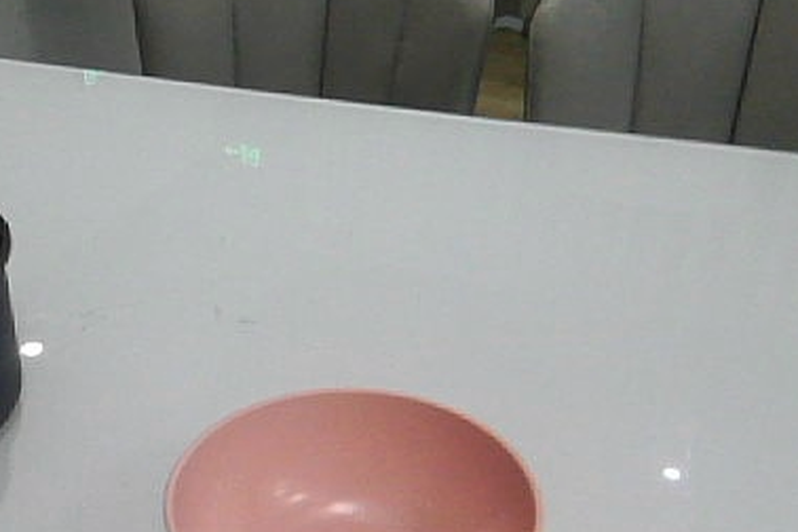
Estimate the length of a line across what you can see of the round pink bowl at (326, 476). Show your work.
Actual span ≈ 13.5 cm
Edges: (170, 528), (531, 475)
Apparent span = √((531 - 170)² + (528 - 475)²) = 365 px
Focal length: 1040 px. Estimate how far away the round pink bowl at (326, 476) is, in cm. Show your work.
Depth = focal length · actual span / apparent span = 1040 · 13.5 / 365 = 38.5 cm
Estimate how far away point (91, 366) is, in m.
0.55
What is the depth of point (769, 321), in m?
0.59
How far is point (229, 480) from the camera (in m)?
0.39
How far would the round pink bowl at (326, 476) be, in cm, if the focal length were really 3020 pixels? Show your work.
Depth = focal length · actual span / apparent span = 3020 · 13.5 / 365 = 111.7 cm
